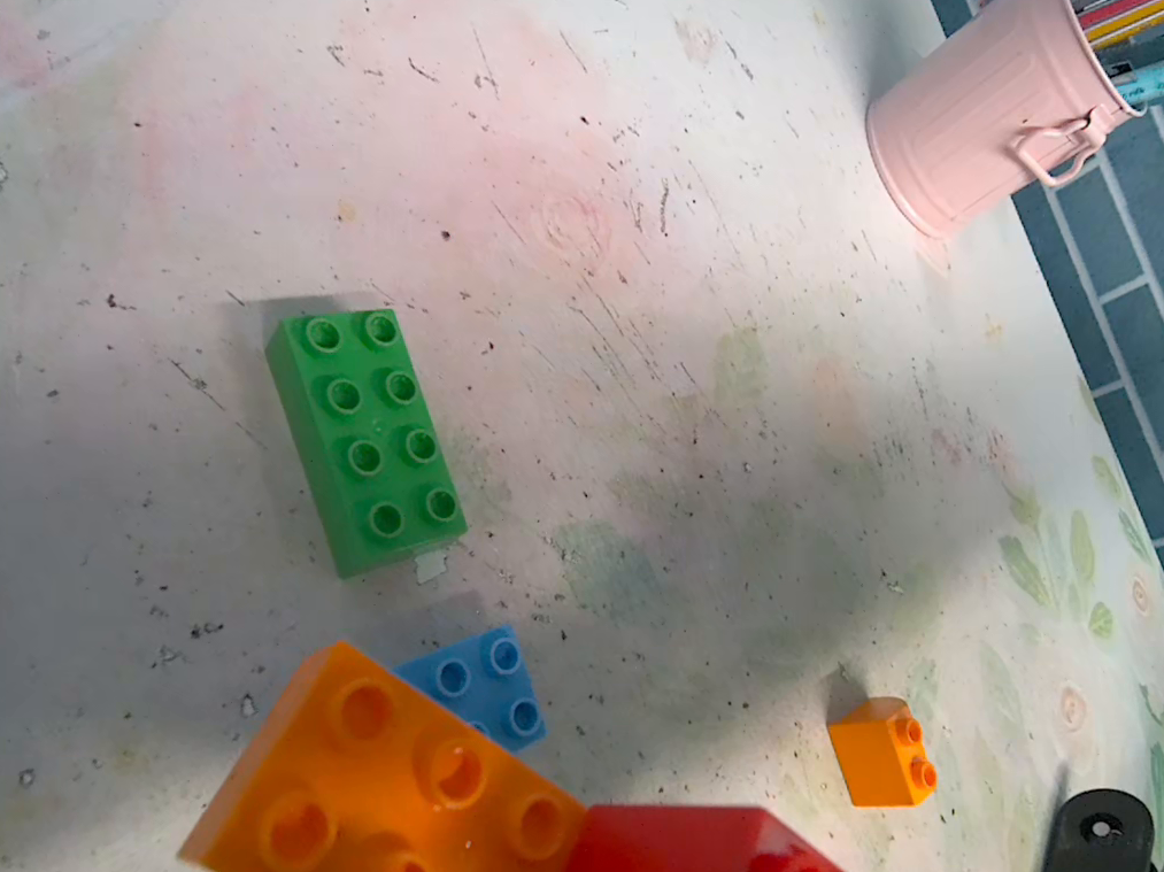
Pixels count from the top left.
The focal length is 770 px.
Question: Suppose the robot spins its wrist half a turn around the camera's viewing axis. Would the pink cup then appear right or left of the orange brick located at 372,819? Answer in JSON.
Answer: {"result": "left"}

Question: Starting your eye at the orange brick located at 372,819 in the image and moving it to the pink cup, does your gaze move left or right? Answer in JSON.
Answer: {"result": "right"}

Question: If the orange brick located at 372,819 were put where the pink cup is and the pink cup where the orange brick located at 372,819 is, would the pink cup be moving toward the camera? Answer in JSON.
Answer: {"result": "yes"}

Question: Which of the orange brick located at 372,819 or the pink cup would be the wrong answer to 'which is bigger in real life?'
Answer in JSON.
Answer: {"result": "the orange brick"}

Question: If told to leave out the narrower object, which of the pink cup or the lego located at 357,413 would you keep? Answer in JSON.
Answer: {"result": "the pink cup"}

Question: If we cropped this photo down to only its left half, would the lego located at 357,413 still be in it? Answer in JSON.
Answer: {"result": "yes"}

